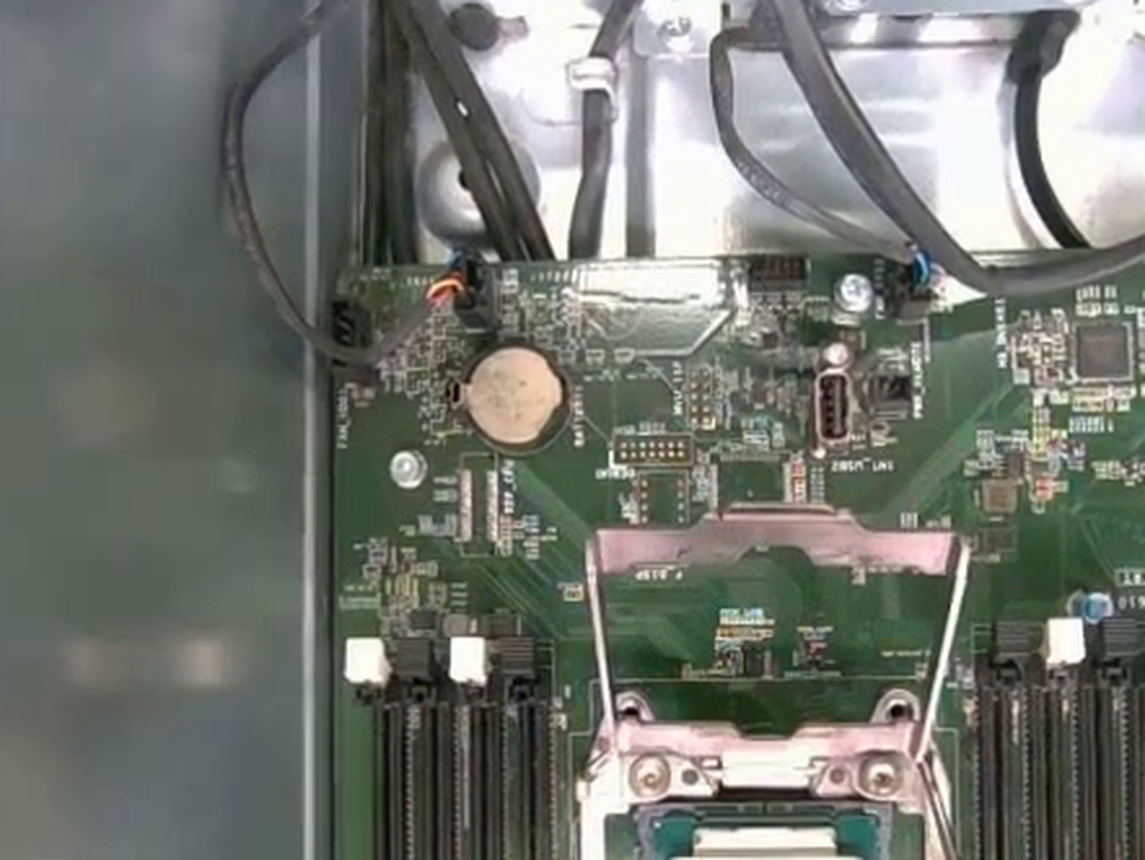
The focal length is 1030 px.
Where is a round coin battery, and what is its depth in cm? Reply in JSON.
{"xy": [514, 397], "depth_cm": 21.1}
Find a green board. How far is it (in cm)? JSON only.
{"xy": [1099, 472], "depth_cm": 21.2}
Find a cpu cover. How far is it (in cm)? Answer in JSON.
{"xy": [775, 534], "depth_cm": 21.2}
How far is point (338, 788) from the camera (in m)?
0.214
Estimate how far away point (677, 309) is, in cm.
21.7
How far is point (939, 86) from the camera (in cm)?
22.9
